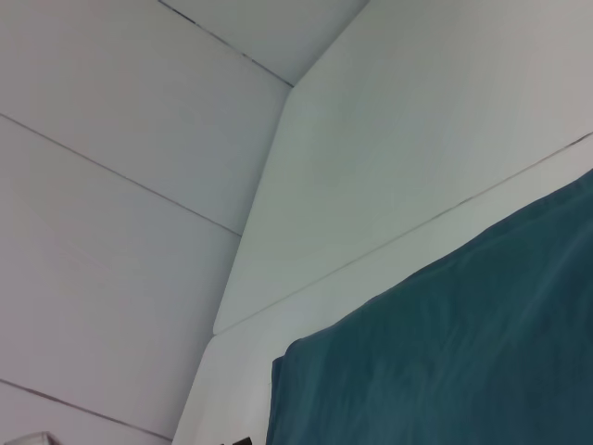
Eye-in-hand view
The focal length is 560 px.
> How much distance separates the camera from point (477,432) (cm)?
about 35.9 cm
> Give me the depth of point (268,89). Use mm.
about 1160 mm
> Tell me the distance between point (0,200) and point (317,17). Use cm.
about 62.2 cm
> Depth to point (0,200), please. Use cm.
about 86.9 cm
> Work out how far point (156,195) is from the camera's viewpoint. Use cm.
about 100.3 cm
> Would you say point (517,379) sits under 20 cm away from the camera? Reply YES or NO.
NO
